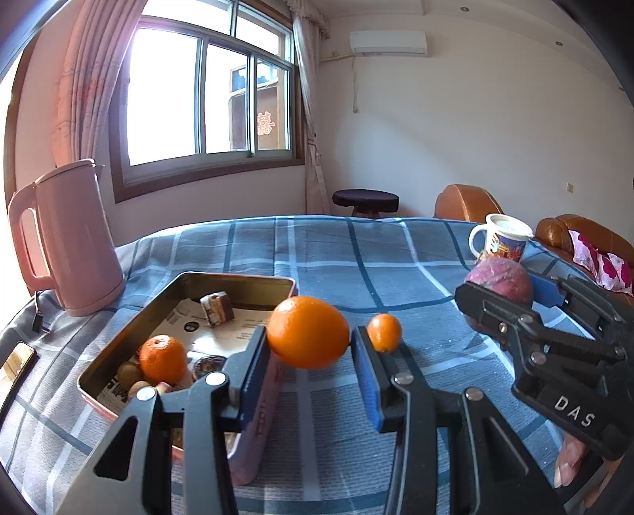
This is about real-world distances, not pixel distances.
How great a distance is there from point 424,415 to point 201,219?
1.468 meters

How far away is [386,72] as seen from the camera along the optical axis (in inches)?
69.08

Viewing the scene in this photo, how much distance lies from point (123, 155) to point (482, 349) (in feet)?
4.429

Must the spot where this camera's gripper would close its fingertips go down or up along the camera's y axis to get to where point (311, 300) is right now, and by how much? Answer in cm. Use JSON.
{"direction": "up", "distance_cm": 2.1}

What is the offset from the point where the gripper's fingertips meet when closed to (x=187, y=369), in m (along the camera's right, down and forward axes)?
(-0.114, 0.057, 0.062)

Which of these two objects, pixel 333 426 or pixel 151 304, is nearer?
pixel 333 426

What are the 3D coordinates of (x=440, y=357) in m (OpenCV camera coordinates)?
(0.129, 0.086, 0.205)

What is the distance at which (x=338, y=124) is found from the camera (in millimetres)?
2221

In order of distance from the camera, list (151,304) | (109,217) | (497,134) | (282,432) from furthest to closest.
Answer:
(497,134), (109,217), (151,304), (282,432)

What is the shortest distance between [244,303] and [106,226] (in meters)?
0.281

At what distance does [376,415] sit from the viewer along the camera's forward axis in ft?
0.222

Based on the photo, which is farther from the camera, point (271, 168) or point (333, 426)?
point (271, 168)

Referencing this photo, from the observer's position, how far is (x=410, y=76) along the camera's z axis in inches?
66.32

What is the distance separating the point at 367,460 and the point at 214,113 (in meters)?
1.785

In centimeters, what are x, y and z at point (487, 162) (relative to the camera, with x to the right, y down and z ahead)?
(177.2, -108.5, 174.7)

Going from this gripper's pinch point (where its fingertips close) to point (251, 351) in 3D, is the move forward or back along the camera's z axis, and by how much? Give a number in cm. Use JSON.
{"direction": "back", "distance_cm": 3.7}

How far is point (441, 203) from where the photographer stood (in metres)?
1.659

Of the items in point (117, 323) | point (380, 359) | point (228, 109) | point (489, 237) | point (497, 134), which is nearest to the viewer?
point (380, 359)

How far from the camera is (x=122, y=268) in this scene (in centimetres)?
36.6

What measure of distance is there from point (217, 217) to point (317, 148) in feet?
5.065

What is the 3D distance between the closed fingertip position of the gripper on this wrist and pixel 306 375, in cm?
8.7

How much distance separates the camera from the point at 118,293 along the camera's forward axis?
0.303 meters

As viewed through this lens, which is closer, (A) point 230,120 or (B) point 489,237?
(B) point 489,237

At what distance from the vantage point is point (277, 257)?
37.3 centimetres

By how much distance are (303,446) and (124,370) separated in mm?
159

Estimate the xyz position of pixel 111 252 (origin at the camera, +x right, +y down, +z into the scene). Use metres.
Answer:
(-0.328, -0.031, 0.300)

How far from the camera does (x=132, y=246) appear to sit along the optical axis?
39.0 centimetres
